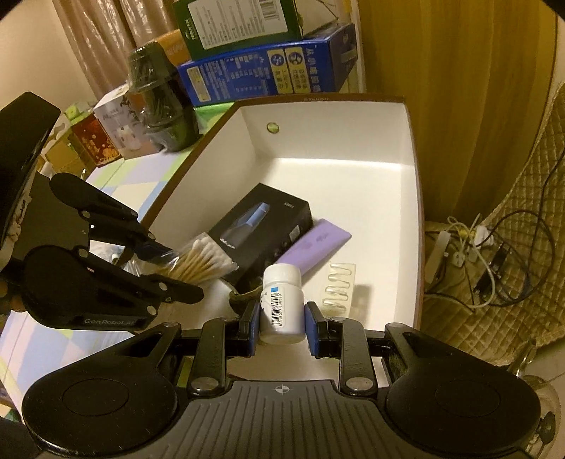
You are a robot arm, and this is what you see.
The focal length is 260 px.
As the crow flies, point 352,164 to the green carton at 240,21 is 11.1 inches.
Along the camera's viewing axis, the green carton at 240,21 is 11.0 inches out.
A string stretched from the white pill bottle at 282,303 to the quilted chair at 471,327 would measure 22.8 inches.
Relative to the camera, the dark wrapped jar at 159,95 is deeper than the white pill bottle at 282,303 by 11.4 inches.
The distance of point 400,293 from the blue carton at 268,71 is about 13.9 inches.
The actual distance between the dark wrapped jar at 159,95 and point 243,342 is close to 20.5 inches.
